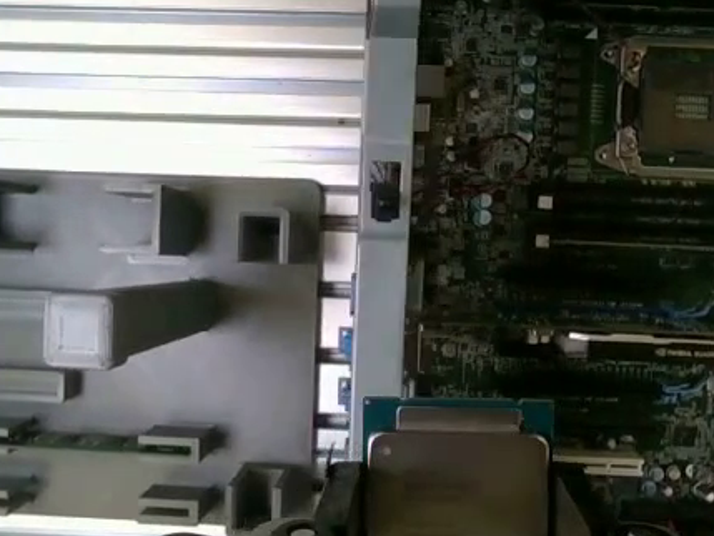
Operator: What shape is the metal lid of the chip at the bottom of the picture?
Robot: Roughly square with rounded corners
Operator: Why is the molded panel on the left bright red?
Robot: The molded panel on the left is not red; it is grey.
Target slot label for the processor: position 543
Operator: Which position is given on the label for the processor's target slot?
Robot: The label gives position 543.
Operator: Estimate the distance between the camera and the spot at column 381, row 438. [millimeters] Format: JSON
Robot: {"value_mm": 155}
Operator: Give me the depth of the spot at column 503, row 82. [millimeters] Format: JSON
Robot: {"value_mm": 357}
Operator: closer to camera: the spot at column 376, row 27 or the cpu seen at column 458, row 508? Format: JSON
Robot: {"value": "cpu seen at column 458, row 508"}
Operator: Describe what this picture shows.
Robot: A gripper holds a computer processor near an open computer with its circuit board exposed, next to a grey molded panel with raised parts.
